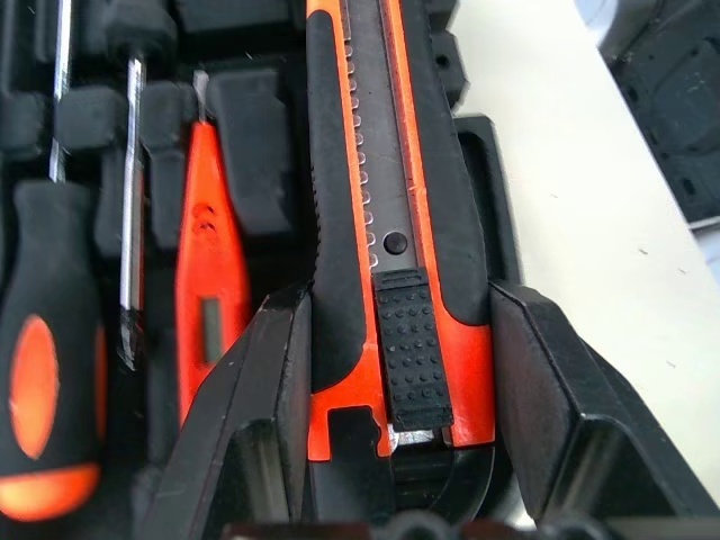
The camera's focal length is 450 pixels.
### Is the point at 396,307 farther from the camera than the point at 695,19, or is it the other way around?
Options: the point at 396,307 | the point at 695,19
the point at 695,19

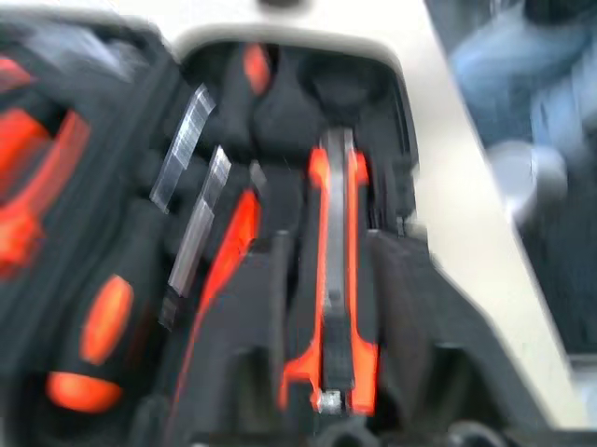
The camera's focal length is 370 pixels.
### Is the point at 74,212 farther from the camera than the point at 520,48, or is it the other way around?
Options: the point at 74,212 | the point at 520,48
the point at 520,48

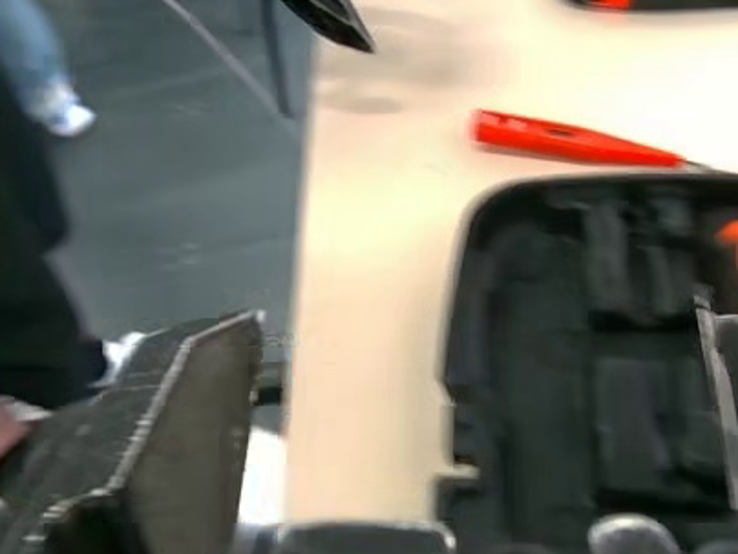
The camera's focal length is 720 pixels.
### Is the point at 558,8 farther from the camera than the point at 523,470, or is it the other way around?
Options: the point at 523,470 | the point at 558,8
the point at 558,8

